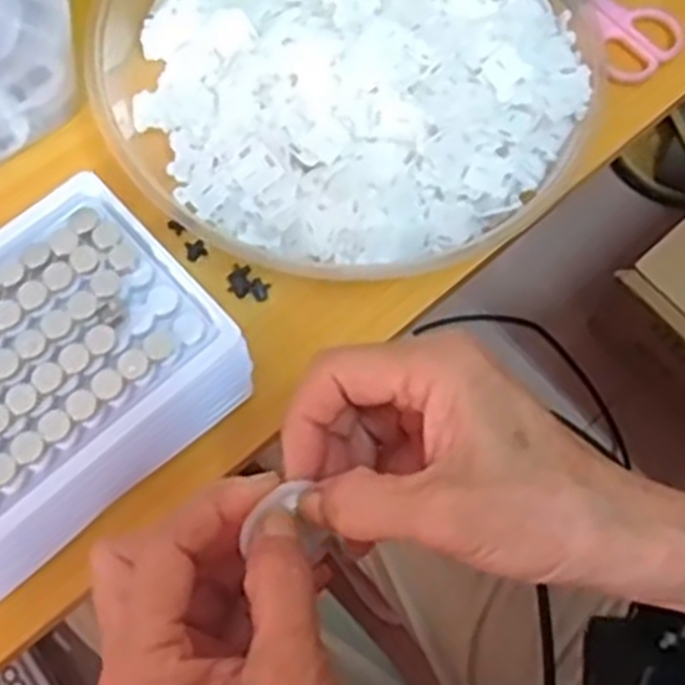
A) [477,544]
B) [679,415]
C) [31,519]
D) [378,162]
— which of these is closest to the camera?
[477,544]

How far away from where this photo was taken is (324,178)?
1.378 feet

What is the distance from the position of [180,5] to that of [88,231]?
0.495ft

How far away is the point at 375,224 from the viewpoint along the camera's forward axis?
416 millimetres

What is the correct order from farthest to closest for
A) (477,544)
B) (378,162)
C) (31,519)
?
1. (378,162)
2. (31,519)
3. (477,544)

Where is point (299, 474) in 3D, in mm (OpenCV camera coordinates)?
(-14, 42, 312)

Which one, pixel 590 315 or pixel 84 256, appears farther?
pixel 590 315

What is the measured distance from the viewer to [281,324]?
42.2cm

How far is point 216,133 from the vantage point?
17.16 inches

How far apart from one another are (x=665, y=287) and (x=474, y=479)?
58.1 centimetres

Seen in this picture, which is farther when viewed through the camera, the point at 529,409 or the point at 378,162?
the point at 378,162

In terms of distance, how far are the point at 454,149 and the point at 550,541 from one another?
0.658ft

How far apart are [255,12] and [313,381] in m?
0.23

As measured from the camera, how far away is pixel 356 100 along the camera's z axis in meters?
0.42

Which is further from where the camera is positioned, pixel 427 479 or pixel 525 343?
pixel 525 343

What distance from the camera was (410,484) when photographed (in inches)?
11.26

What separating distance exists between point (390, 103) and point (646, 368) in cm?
57.9

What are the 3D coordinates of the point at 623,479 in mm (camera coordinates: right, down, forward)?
(86, 42, 296)

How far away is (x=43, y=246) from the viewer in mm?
366

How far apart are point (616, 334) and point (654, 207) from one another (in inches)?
6.06

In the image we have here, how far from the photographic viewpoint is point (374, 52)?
422 millimetres

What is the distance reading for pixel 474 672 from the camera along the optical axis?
0.52m

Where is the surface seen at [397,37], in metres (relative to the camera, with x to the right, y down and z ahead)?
(0.025, -0.139, 0.426)
